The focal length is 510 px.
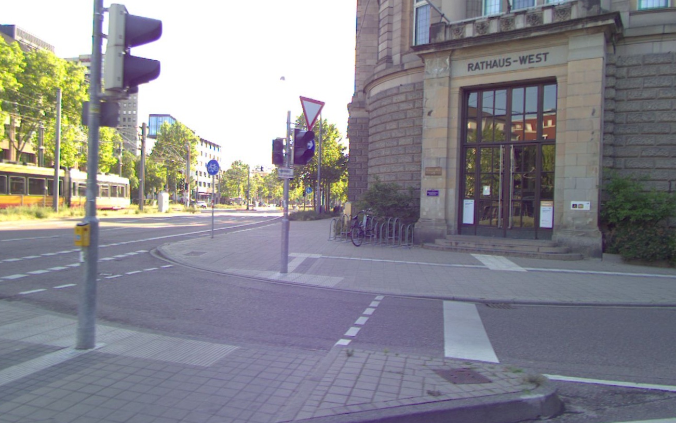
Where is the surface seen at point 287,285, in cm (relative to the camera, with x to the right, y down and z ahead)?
(-92, 128, 919)

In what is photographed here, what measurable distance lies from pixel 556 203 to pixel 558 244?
138 cm

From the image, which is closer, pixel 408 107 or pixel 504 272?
pixel 504 272

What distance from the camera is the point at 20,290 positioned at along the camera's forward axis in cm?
707

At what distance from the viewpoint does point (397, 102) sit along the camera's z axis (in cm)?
2130

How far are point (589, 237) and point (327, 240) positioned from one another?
8034mm

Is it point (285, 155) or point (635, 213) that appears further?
point (635, 213)

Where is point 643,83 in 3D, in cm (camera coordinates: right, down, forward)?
(947, -386, 1714)

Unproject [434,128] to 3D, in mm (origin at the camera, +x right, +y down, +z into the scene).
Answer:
(3386, -2848, 18722)

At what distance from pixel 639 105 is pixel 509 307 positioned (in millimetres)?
12066

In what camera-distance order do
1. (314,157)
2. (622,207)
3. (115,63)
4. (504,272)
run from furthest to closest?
(314,157) > (622,207) > (504,272) > (115,63)

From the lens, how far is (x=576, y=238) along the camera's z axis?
54.0 ft

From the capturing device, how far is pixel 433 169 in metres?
18.7

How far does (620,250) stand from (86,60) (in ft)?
50.5

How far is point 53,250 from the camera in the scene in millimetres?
12091

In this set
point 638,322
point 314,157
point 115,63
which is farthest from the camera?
point 314,157

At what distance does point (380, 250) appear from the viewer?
51.7 ft

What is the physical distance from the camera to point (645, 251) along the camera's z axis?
50.1 ft

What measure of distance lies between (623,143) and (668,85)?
2.03 m

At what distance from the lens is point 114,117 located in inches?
186

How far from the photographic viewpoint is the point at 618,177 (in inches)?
627

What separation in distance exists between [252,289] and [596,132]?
1305 centimetres

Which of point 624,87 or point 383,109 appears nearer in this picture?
point 624,87
